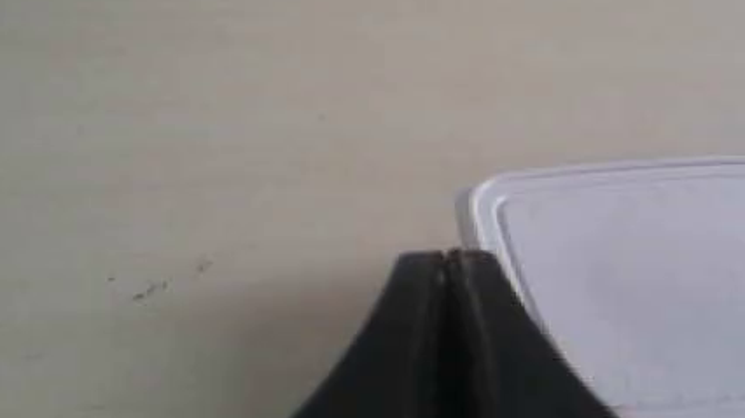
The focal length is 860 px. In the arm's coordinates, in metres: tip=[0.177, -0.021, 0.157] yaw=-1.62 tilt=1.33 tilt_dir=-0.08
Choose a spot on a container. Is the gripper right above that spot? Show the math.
Container: pixel (738, 308)
Spot straight below the gripper: below the image
Gap right in the image ≈ 0.119 m
Gap up in the image ≈ 0.124 m
Image right, in the arm's axes = (cos(yaw), sin(yaw)) = (cos(-1.62), sin(-1.62)) = (-0.049, -0.999)
Image up, in the arm's axes = (-sin(yaw), cos(yaw)) = (0.999, -0.049)
Move = gap right · image right + gap up · image up = 0.119 · (-0.049, -0.999) + 0.124 · (0.999, -0.049) = (0.118, -0.125) m
Goal = tip + move = (0.177, -0.021) + (0.118, -0.125) = (0.295, -0.146) m
Length of the move = √(0.118² + (-0.125)²) = 0.172 m
Lined up (within 0.02 m)? 0.172 ≥ 0.02, so no
